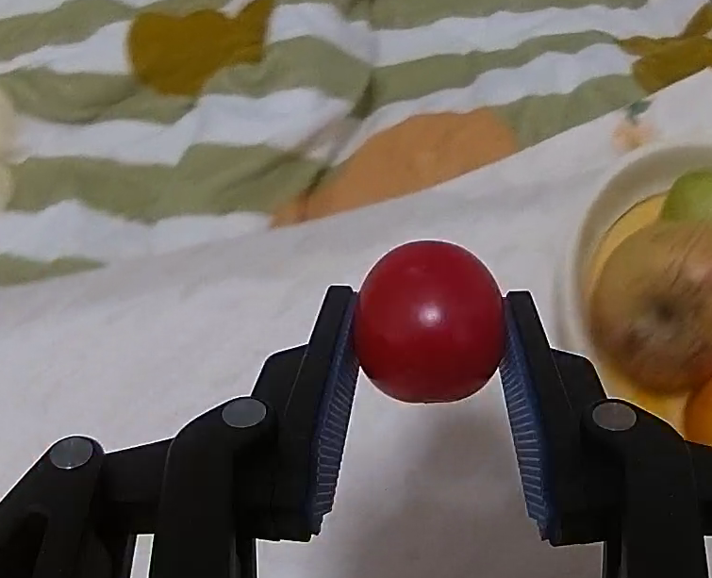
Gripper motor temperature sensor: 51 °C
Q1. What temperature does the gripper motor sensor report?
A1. 51 °C

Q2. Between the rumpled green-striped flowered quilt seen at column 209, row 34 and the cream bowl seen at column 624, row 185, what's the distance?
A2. 48.9 cm

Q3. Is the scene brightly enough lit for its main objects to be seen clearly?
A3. Yes, it is adequately lit.

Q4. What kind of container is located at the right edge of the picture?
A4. A bowl

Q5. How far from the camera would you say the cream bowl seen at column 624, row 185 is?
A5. 27.6 cm

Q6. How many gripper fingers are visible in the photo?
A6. Two

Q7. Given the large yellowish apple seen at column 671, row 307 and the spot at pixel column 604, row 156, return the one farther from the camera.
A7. the spot at pixel column 604, row 156

